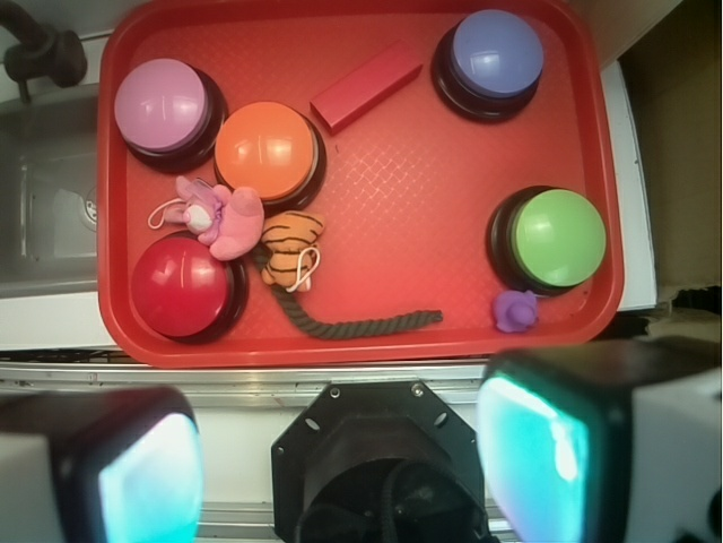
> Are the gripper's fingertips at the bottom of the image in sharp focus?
No, they look blurry
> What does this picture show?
A gripper is over a red tray holding five colorful push buttons, small toys, a red block and a dark piece of rope.
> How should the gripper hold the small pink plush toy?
Gently, by its soft body
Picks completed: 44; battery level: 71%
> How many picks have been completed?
44 picks
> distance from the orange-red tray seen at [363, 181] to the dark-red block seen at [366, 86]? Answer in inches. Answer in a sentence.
The orange-red tray seen at [363, 181] and the dark-red block seen at [366, 86] are 3.0 in apart.
